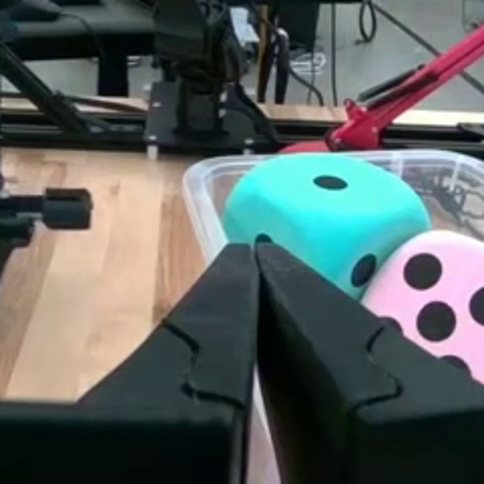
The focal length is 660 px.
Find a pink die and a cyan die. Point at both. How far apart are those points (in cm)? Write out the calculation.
Pink die: pixel (478, 306), depth ≈ 26.4 cm
Cyan die: pixel (326, 205), depth ≈ 30.6 cm
Difference in the image plane ≈ 6.5 cm
Depth difference = 30.6 - 26.4 = 4.2 cm
Straight-line distance = sqrt(difference in the image plane^2 + depth difference^2) = sqrt(6.5^2 + 4.2^2) = 7.7 cm
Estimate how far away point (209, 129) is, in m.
0.75
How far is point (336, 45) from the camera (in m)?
3.99
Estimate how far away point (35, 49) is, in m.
0.98
